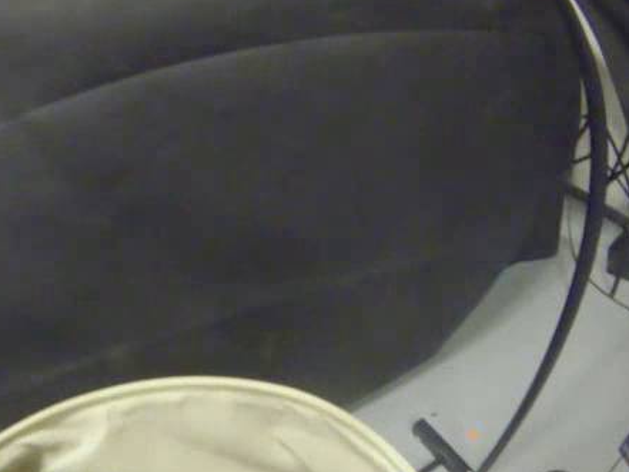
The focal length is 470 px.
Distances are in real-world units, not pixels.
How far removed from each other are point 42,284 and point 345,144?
0.42 m

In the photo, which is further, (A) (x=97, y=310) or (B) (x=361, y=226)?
(B) (x=361, y=226)

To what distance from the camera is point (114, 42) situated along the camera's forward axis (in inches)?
16.30

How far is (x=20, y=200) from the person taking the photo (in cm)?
42.0

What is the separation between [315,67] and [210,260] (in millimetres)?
300

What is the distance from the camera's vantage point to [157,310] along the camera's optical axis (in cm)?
55.2

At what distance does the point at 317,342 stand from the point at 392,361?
0.27 m

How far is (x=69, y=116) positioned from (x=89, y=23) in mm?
121

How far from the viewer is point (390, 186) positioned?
2.104ft

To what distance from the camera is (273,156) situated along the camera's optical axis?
539 millimetres

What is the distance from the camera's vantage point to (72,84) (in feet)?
1.35

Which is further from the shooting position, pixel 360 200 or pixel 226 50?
pixel 360 200

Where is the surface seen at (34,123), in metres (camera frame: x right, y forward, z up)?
(-0.271, 0.405, 0.148)

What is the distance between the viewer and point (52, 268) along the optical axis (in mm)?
463

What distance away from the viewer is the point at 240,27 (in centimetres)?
46.1

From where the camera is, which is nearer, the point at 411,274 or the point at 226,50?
the point at 226,50

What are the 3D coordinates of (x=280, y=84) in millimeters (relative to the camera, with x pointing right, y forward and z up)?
(-21, 506, 193)

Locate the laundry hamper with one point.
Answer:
(307, 432)
